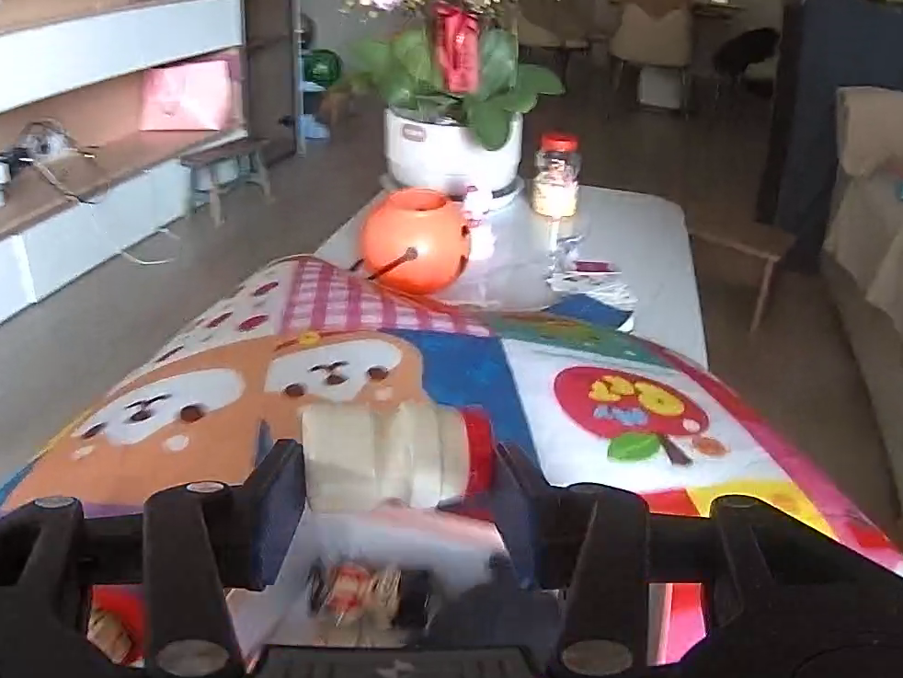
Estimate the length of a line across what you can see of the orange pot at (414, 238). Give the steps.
True size ≈ 14.9 cm
Edge pixels: (360, 230), (470, 252)
Apparent size = sqrt((470 - 360)^2 + (252 - 230)^2) = 112 px
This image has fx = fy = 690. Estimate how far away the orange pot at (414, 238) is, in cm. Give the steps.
Depth = focal length * true size / apparent size = 690 * 14.9 / 112 = 91.8 cm
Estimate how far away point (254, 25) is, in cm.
258.0
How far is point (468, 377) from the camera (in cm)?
53.4
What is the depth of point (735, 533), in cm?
7.8
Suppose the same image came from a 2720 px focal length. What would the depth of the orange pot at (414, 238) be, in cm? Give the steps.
Depth = focal length * true size / apparent size = 2720 * 14.9 / 112 = 361.9 cm
